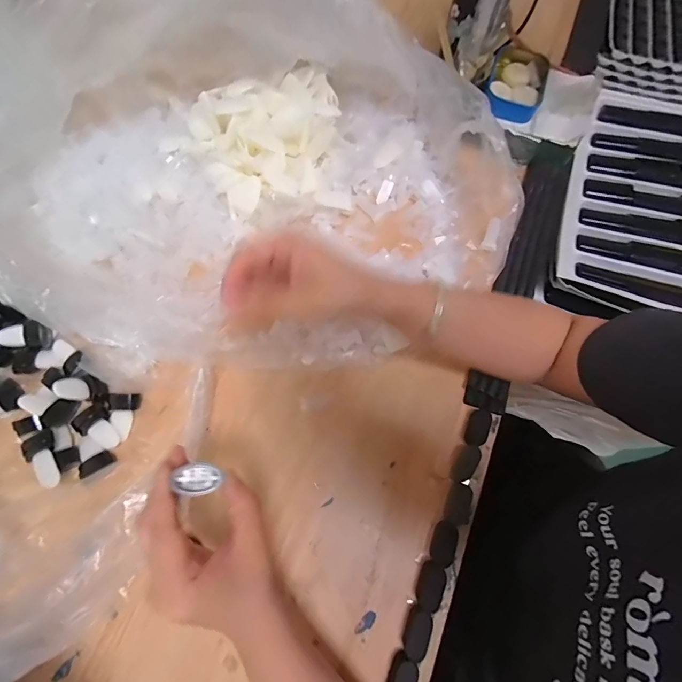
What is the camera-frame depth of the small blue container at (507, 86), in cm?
44.4
